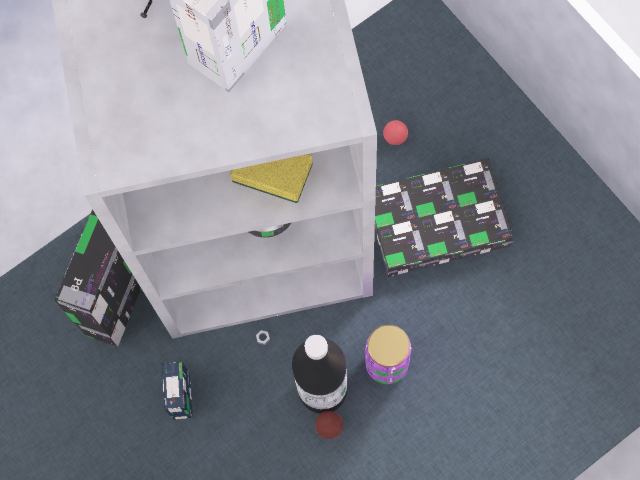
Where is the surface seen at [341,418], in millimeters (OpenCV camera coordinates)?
(33, 270, 1943)

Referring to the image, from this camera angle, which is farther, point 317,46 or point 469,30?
point 469,30

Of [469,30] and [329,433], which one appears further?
[469,30]

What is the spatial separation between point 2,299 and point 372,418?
2.025ft

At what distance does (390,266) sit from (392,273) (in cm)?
2.9

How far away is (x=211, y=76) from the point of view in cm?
140.3

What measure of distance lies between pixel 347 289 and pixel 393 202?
15.6cm

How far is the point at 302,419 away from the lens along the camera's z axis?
197.2 centimetres

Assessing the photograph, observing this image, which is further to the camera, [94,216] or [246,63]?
[94,216]

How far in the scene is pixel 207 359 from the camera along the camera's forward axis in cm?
200.5

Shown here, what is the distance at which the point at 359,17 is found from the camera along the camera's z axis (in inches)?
120.25

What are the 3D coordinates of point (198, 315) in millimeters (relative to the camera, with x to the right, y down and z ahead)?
(-190, 118, 2010)

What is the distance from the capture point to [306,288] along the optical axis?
2.018 m

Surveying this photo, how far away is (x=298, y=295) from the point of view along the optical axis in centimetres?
201.5

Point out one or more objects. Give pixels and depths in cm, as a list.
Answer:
- ball (395, 132): 206.8 cm
- box (177, 390): 190.2 cm

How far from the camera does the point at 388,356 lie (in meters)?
1.865

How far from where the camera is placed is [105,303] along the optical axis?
187.1 centimetres

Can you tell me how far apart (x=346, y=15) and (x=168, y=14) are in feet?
0.655
